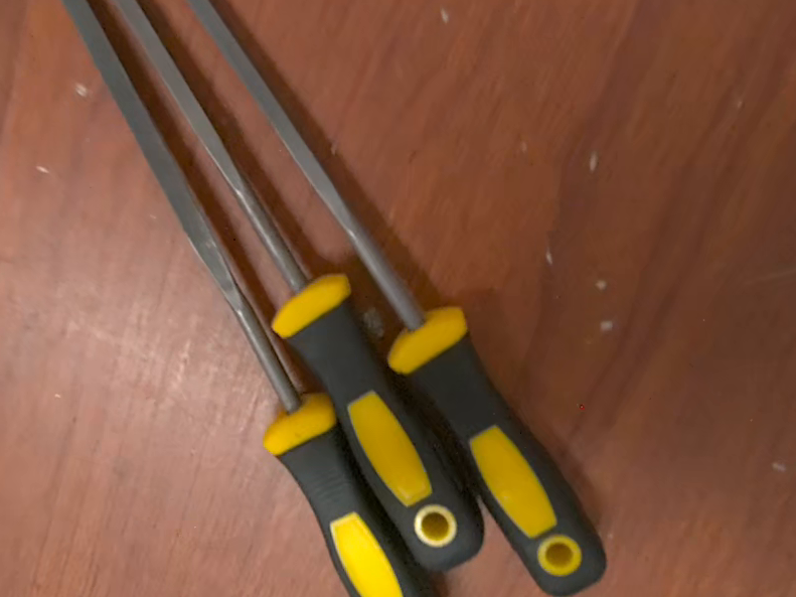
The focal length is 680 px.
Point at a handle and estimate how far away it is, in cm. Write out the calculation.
Position in the image: (530, 497)
Edge pixels: (420, 327), (582, 589)
Apparent span = √((582 − 420)² + (589 − 327)²) = 308 px
Physical span ≈ 6.0 cm
Distance = focal length × physical span ÷ apparent span = 680 × 6.0 ÷ 308 = 13.2 cm
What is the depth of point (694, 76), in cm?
12.4
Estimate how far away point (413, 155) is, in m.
0.134
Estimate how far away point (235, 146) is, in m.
0.138
